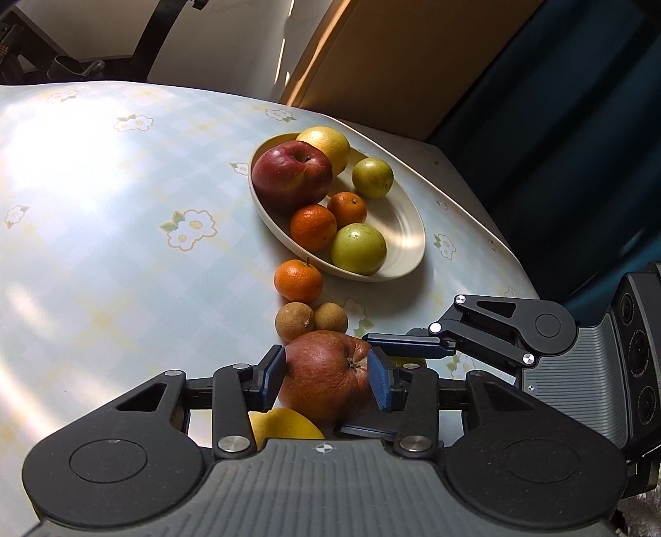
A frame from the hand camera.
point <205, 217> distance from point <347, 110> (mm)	375
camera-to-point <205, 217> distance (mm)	235
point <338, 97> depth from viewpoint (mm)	454
